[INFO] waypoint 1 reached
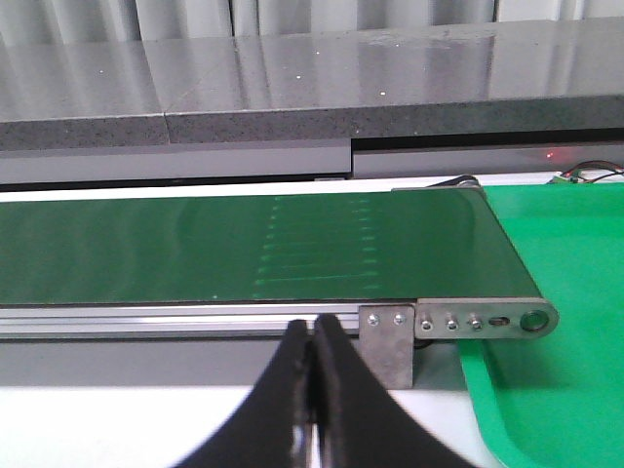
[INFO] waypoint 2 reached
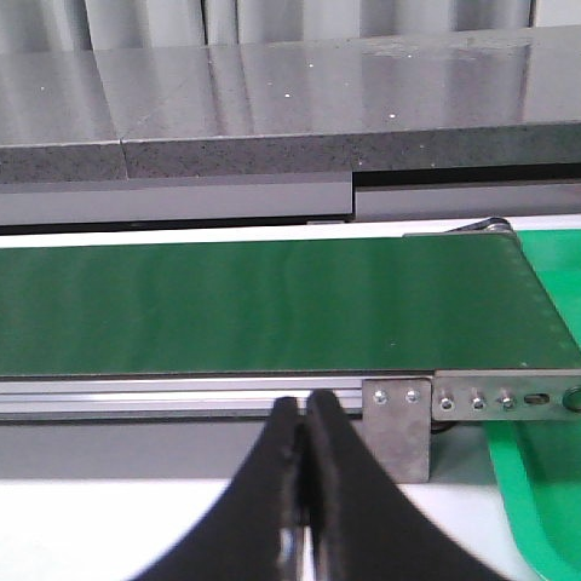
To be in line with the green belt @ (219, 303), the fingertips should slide 53 millimeters left.
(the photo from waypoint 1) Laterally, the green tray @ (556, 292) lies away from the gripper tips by 194 millimeters right.
